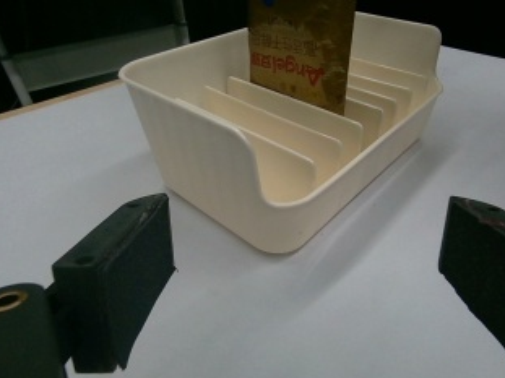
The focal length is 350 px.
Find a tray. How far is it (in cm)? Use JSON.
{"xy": [205, 153], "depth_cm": 20.1}
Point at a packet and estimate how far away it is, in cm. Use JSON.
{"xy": [302, 49], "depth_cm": 25.9}
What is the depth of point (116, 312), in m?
0.069
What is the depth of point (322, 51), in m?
0.252
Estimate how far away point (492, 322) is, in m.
0.079
